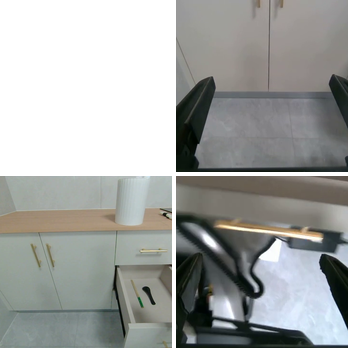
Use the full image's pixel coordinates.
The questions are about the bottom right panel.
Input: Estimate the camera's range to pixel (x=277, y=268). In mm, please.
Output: About 722 millimeters from the camera.
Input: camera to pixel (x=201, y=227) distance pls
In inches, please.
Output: That's 16.1 inches.
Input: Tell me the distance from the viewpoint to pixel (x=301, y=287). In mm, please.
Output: Somewhere near 755 millimeters.
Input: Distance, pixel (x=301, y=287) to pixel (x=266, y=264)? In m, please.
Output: They're about 0.200 meters apart.
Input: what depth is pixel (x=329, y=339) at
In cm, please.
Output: It's 92.6 centimeters away.
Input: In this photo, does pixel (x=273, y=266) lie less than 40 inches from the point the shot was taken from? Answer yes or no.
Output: Yes
